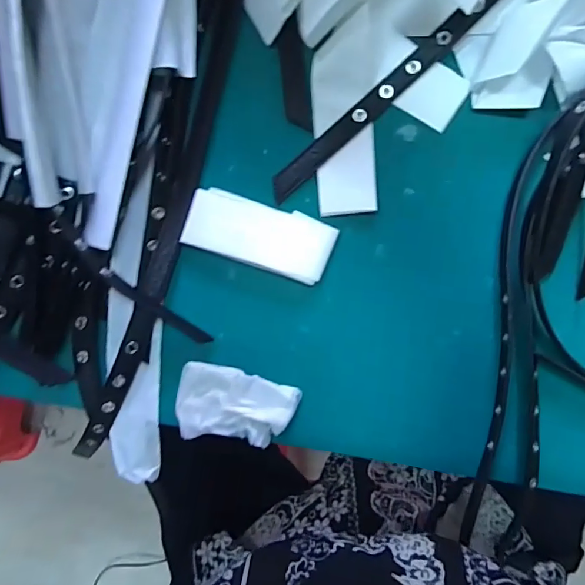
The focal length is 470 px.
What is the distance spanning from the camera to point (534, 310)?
0.37 m

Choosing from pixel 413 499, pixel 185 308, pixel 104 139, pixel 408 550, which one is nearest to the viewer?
pixel 408 550

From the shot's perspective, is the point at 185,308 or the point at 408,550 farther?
the point at 185,308

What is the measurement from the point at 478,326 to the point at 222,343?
0.21 metres

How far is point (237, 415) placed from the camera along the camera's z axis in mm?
394

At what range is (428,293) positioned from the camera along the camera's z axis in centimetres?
39.1

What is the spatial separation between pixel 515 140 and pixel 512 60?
6.0cm

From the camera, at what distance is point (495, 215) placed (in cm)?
38.0

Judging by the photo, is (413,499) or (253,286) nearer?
(253,286)

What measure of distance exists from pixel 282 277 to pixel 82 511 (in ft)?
4.33

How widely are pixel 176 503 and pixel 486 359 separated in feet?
1.36

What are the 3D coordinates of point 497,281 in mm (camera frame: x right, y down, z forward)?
(168, -9, 381)

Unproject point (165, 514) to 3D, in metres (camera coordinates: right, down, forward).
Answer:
(-0.156, 0.274, 0.575)

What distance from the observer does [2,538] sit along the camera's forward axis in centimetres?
129.1

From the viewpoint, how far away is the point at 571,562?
19.45 inches

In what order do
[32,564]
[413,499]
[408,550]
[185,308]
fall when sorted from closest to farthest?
1. [408,550]
2. [185,308]
3. [413,499]
4. [32,564]

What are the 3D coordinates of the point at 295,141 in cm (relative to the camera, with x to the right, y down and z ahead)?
(0.2, -12.7, 39.2)

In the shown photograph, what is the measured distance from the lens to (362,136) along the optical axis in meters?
0.39

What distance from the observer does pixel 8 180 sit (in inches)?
14.78

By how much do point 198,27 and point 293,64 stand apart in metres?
0.08

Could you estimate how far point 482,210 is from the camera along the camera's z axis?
381 millimetres

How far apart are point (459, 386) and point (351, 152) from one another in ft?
0.70
